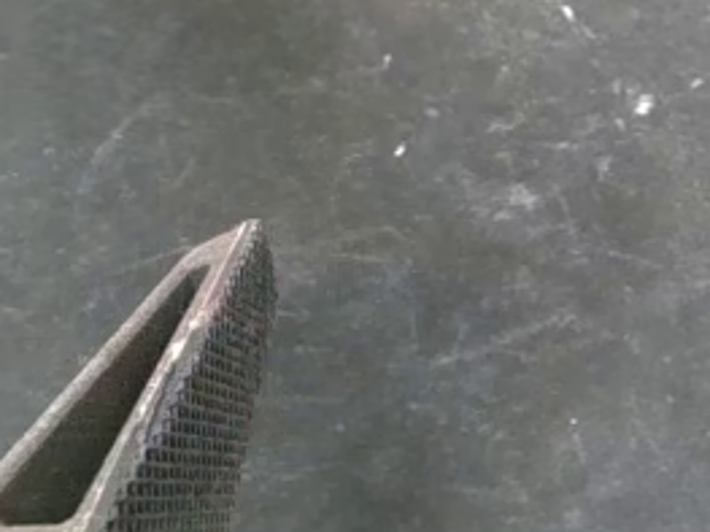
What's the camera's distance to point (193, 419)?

98 millimetres

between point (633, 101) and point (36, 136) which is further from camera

point (633, 101)

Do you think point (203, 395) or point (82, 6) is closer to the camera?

point (203, 395)

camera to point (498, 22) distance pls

247 millimetres

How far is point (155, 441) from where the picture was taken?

90 millimetres

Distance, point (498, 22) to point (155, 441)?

189 millimetres

